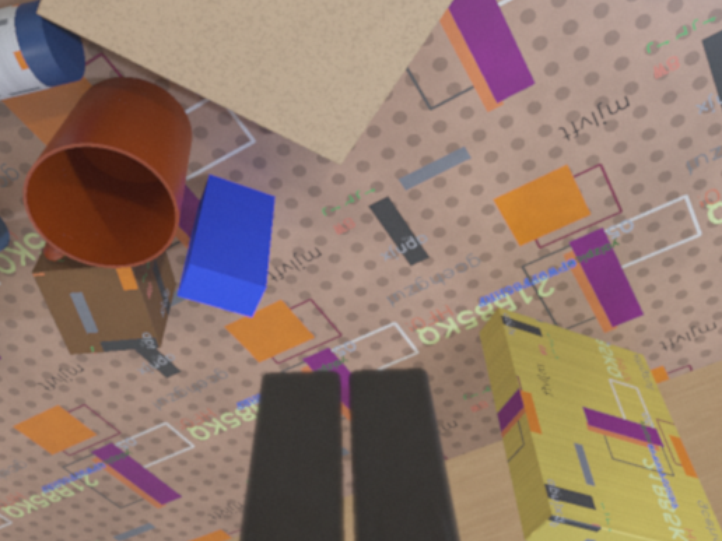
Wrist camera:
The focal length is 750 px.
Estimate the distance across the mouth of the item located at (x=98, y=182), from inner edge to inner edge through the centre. Approx. 77 millimetres
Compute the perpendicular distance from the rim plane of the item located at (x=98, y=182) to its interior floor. Approx. 79 millimetres
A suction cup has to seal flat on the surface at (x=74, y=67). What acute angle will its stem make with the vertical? Approx. 90°
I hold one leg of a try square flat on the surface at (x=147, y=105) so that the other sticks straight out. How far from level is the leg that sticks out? Approx. 3°
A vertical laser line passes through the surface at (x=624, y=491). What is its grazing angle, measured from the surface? Approx. 0°
